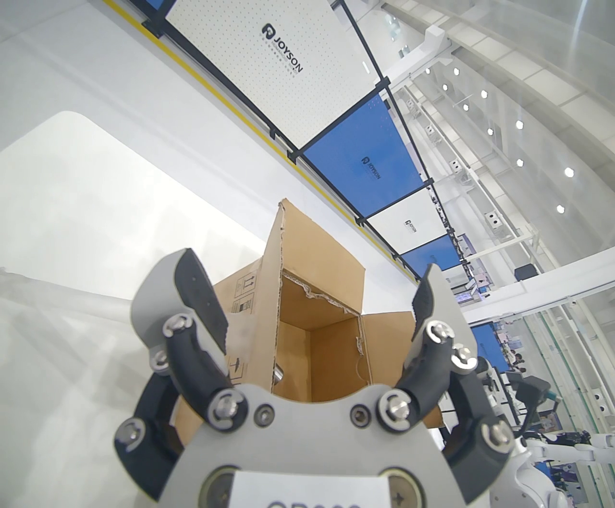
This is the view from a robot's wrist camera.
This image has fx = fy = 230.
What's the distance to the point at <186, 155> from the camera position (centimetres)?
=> Looks like 134 cm.
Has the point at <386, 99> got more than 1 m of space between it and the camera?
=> yes
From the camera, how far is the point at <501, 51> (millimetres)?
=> It's 6299 mm away.
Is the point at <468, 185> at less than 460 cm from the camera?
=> no
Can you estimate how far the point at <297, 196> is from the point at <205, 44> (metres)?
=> 1.35 m or so.
